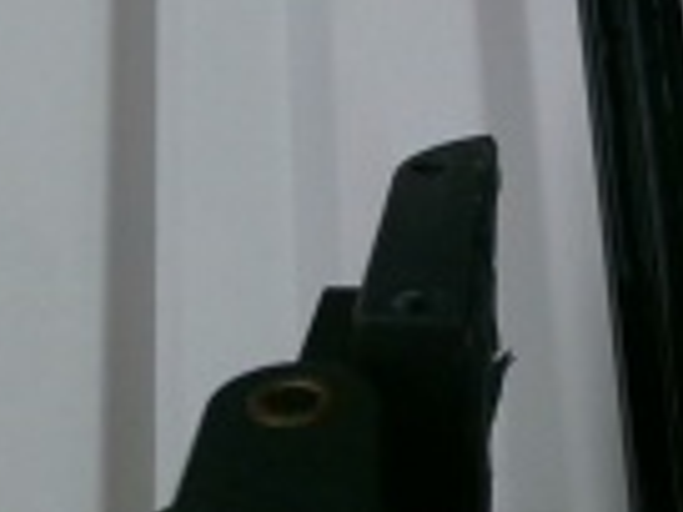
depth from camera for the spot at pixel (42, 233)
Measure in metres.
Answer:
0.172 m
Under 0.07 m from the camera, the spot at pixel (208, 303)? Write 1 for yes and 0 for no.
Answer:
0
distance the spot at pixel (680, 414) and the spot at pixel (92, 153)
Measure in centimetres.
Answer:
11.0 cm
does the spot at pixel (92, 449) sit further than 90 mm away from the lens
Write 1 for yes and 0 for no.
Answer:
1
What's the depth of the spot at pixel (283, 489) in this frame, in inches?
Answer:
2.5 in
